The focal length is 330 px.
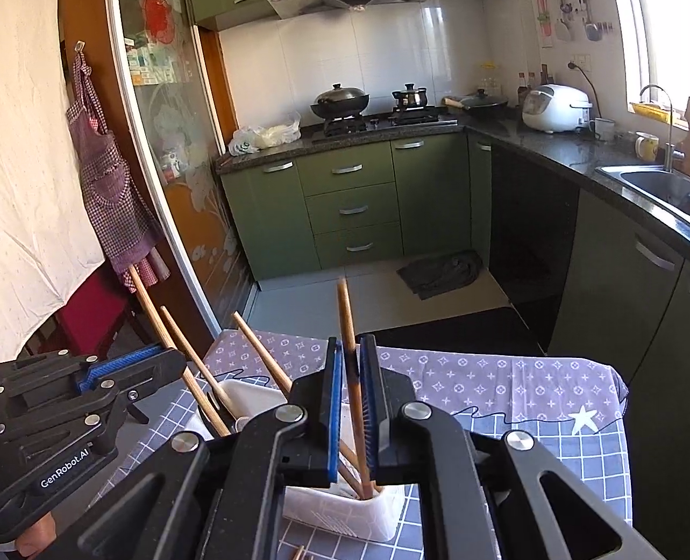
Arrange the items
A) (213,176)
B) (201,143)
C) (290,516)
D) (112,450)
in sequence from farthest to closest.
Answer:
(213,176) > (201,143) > (290,516) > (112,450)

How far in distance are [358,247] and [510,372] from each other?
4.893ft

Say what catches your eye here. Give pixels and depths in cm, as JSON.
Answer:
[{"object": "white utensil holder", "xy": [348, 511], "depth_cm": 16.1}]

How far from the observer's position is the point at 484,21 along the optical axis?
1.527 m

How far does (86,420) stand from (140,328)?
1603 millimetres

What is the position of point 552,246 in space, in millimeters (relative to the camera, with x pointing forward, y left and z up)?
(944, -689, 105)

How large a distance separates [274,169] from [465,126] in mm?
967

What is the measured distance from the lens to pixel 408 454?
0.072 meters

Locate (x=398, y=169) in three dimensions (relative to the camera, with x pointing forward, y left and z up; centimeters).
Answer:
(157.3, -26.8, 54.9)

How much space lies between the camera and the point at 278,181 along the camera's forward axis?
158.6 cm

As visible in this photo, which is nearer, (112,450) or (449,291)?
(112,450)

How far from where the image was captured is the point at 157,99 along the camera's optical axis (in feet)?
3.372

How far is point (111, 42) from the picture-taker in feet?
2.247

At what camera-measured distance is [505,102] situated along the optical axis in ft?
4.817

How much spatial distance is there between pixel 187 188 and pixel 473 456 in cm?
145.9

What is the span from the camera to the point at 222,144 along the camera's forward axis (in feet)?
5.464

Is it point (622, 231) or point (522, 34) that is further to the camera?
point (522, 34)

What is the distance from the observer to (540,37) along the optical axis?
117.4 centimetres
